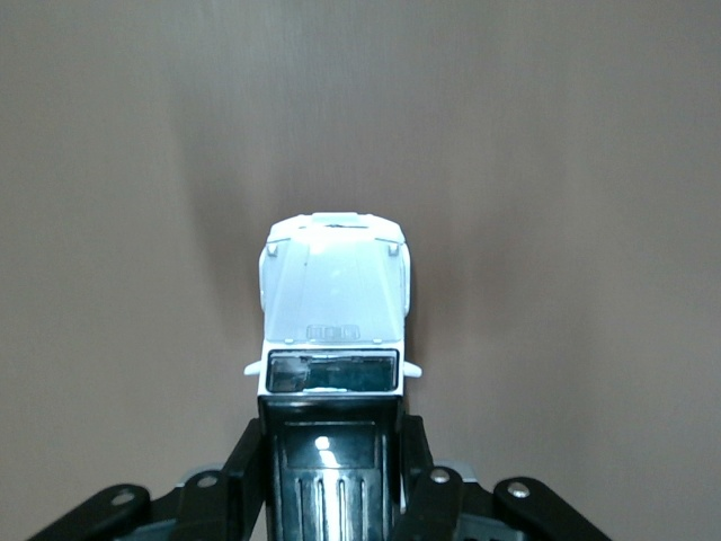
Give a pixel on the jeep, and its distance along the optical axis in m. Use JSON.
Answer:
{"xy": [335, 299], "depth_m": 0.142}

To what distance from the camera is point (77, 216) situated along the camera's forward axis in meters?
0.163

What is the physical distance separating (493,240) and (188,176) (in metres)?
0.117

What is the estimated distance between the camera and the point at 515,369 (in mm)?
178

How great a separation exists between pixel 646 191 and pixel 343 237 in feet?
0.387

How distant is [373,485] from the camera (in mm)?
132

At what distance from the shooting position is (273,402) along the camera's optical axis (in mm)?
131

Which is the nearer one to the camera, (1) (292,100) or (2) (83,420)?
(1) (292,100)

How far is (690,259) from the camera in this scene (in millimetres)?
171

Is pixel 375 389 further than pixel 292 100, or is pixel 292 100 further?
pixel 292 100

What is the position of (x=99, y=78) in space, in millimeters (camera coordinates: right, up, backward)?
(-94, 70, -153)

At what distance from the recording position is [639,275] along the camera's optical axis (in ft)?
0.562

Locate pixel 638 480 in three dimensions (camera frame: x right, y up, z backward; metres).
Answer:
(0.120, -0.090, -0.190)

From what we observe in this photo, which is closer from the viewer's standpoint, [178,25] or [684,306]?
[178,25]

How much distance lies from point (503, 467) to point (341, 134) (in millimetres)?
153

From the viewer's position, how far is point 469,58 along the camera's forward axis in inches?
6.08

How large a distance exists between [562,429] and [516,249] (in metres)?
0.081

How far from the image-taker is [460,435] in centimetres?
18.3
